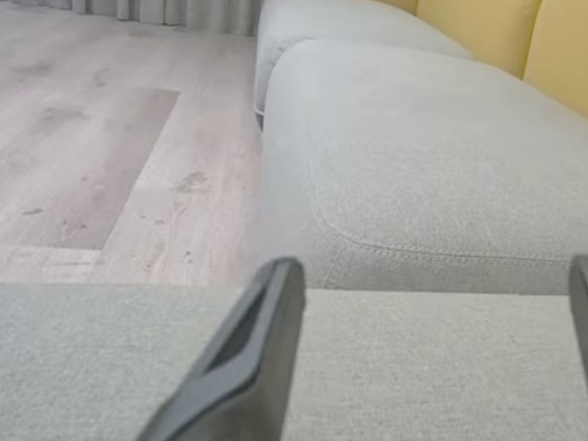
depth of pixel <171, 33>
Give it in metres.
3.312 metres
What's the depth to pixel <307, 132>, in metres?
0.878 metres
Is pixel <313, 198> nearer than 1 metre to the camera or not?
yes
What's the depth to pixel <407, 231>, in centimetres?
60.5 centimetres
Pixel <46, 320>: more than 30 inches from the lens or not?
no
